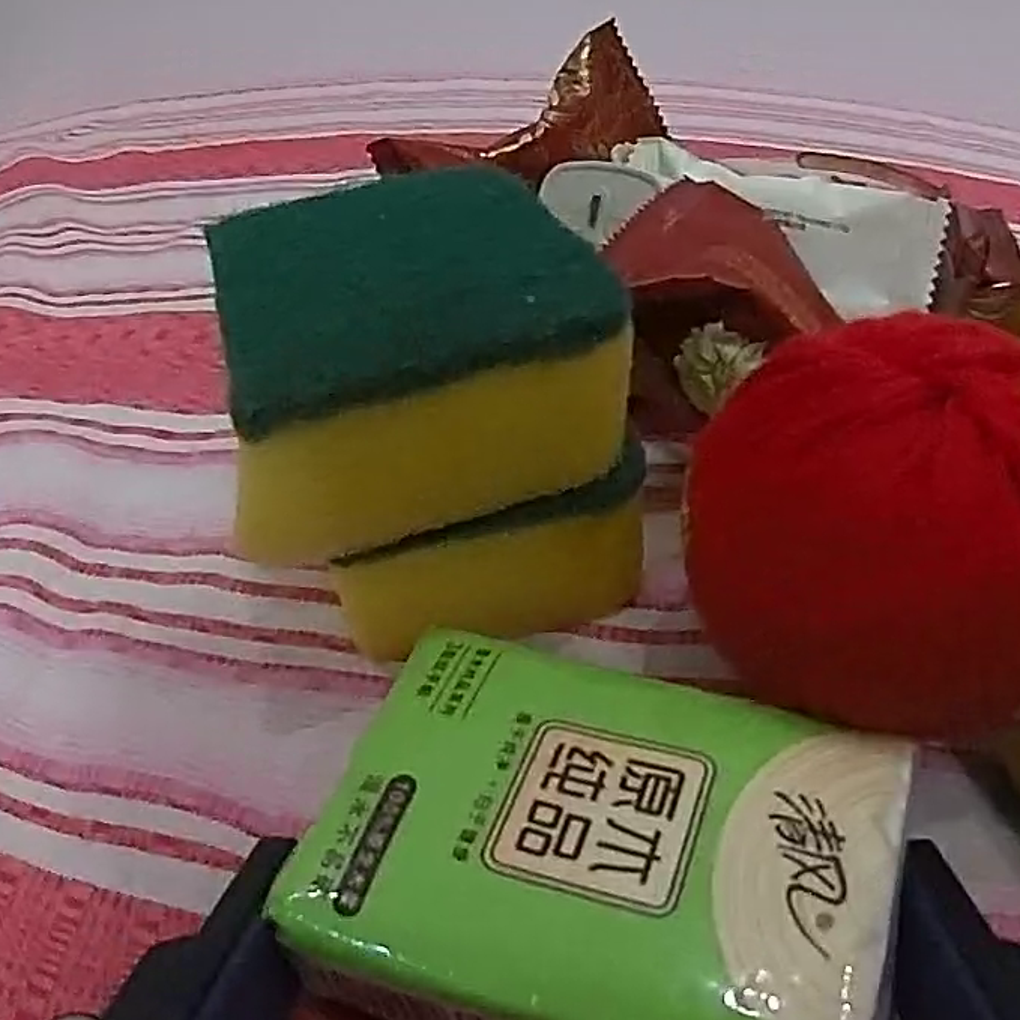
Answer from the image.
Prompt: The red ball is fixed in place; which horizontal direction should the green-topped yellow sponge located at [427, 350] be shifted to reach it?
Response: right

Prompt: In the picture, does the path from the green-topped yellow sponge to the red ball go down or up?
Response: down

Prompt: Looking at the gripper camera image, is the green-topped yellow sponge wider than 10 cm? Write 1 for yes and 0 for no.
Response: 0

